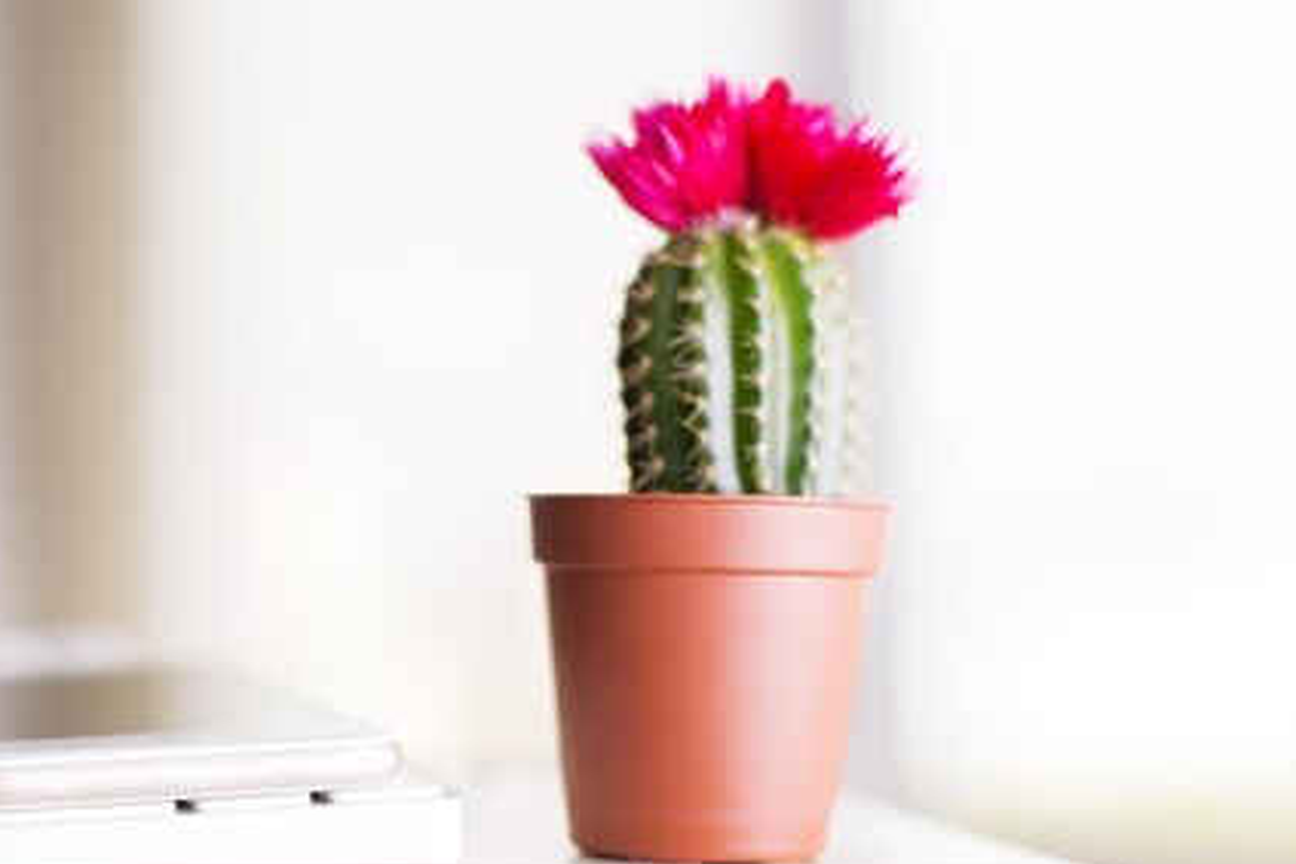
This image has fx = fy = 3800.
> Jaw opening for the terracotta pot at (706, 669)? I need it in inches. Format: JSON
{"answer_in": 2.2}
> Estimate how far from the lens the white smartphone at (117, 739) is. I need it in inches. Format: JSON
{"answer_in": 21.4}
> I need the actual distance from the white smartphone at (117, 739) to the terracotta pot at (706, 669), not the on-screen one. I need it in inches. Format: JSON
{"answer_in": 3.9}
